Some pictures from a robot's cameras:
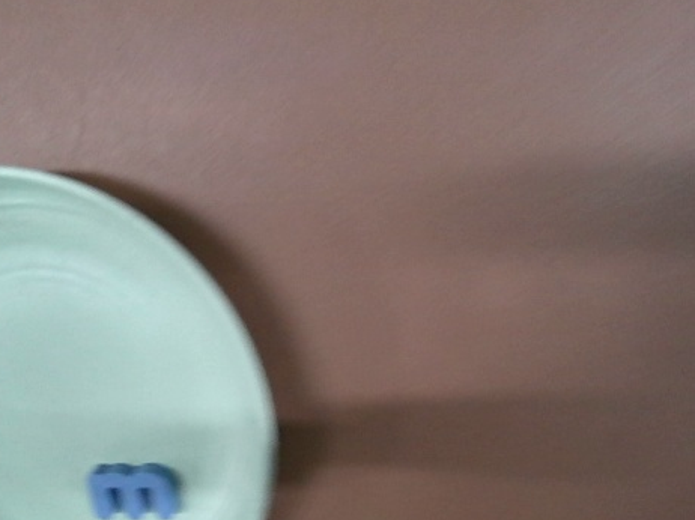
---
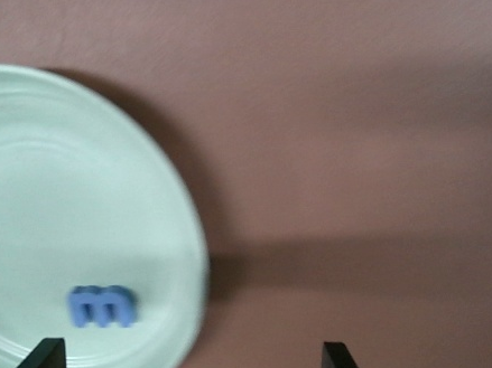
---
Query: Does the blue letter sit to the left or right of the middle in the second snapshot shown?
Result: left
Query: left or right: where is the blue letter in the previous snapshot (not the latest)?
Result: left
